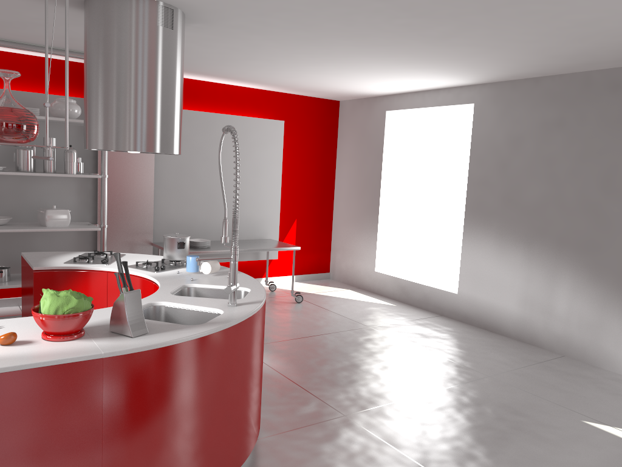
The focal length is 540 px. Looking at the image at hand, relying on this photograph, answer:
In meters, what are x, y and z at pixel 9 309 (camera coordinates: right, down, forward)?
(-3.12, 0.78, 5.57)

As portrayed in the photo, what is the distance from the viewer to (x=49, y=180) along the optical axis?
17.9 feet

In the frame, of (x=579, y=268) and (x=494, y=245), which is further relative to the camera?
(x=494, y=245)

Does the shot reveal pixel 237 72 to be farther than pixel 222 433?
Yes

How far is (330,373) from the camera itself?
14.1 ft

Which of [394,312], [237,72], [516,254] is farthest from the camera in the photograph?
[394,312]

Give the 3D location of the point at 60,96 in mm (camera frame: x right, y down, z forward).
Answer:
(-2523, -1373, 5423)

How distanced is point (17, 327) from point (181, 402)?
2.45ft

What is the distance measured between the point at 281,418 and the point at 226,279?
0.97m

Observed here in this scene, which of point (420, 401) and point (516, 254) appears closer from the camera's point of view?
point (420, 401)

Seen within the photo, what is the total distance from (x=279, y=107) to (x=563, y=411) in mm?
5007

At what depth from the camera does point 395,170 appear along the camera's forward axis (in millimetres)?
7174

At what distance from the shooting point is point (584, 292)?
4.86 meters

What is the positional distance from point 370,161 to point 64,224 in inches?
152

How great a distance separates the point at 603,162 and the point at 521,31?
1718 mm

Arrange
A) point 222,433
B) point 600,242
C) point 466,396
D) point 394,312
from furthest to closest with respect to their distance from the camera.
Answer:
point 394,312 → point 600,242 → point 466,396 → point 222,433

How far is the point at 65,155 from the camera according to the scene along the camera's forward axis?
16.6 ft

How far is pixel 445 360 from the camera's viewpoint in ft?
15.5

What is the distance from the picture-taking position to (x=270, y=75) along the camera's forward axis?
594 cm

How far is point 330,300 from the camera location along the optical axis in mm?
6686

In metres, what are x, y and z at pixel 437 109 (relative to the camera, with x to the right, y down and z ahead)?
(1.53, -1.50, 6.53)

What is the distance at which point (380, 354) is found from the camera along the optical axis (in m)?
4.79

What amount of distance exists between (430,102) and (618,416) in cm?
388
